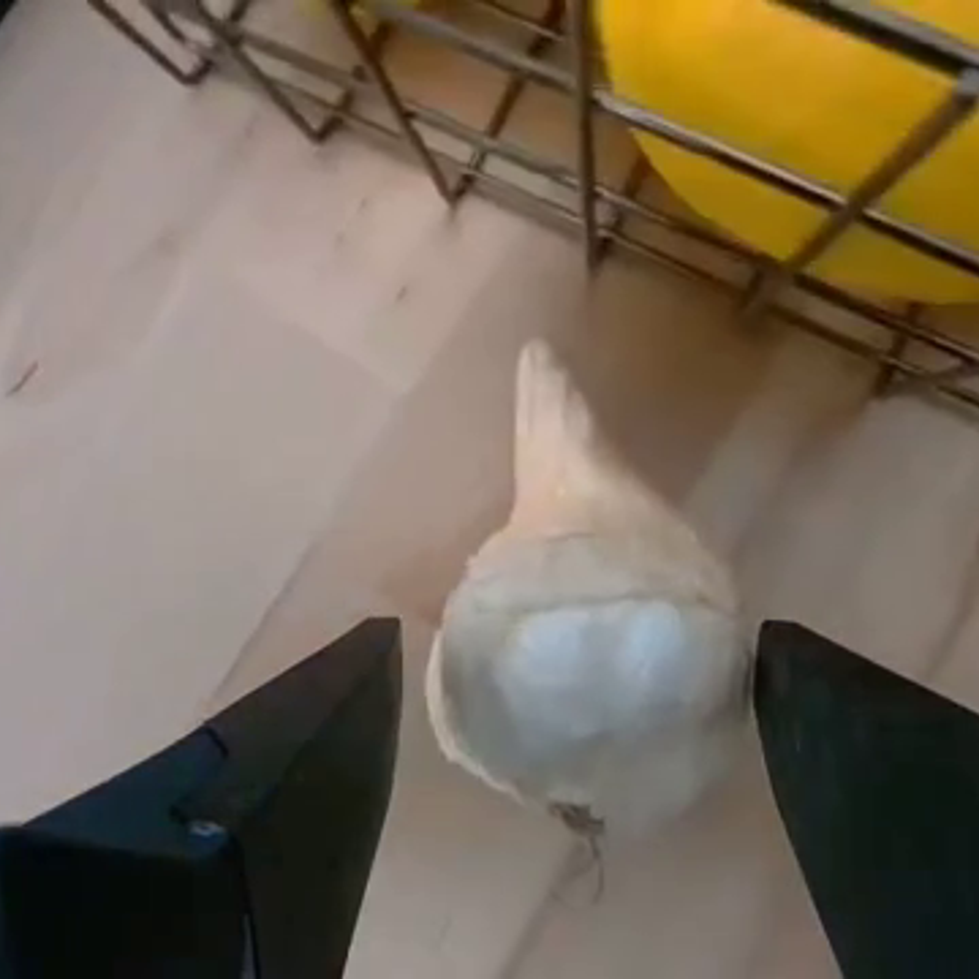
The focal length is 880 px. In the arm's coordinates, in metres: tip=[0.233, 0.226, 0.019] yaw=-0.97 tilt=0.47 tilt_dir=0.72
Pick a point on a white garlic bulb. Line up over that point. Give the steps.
White garlic bulb: at (580, 654)
Where the gripper would land: (589, 652)
Gap right in the picture ~ -0.001 m
Gap up in the picture ~ 0.001 m
Picture right, in the arm's axes = (cos(yaw), sin(yaw)) = (cos(-0.97), sin(-0.97)) = (0.565, -0.825)
Picture up, in the arm's axes = (-sin(yaw), cos(yaw)) = (0.825, 0.565)
Move = gap right * picture right + gap up * picture up = -0.001 * (0.565, -0.825) + 0.001 * (0.825, 0.565) = (0.000, 0.001) m
Target = tip + move = (0.233, 0.226) + (0.000, 0.001) = (0.233, 0.227) m
Distance to move = sqrt(0.000**2 + 0.001**2) = 0.001 m
Lined up to begin with (within 0.02 m)? 0.001 < 0.02, so yes
